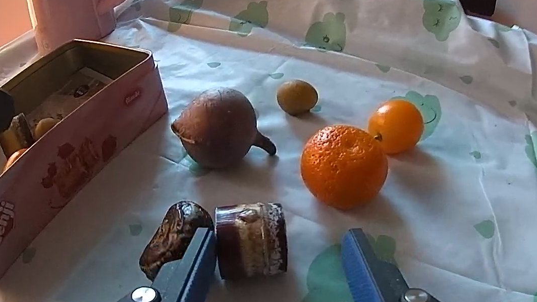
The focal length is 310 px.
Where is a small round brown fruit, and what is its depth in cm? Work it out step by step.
Location: (297, 96)
Edges: (278, 103), (316, 90)
Size in pixels = √((316 − 278)² + (103 − 90)²) = 40 px
True size ≈ 2.9 cm
Distance from the camera = focal length × true size ÷ size in pixels = 310 × 2.9 ÷ 40 = 22.5 cm
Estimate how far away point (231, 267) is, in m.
0.123
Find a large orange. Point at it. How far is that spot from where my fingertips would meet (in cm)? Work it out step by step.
Where the fingertips would meet: at (279, 240), depth ≈ 12.9 cm
Large orange: at (344, 166), depth ≈ 14.7 cm
Forward = object depth − fingertip depth = 14.7 − 12.9 = 1.8 cm
Right of the fingertips ≈ 3.2 cm
Down from the fingertips ≈ -3.1 cm
Straight-line distance = √(forward² + right² + down²) = √(1.8² + 3.2² + (-3.1)²) = 4.8 cm
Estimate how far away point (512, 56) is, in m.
0.229
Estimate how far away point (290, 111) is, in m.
0.223
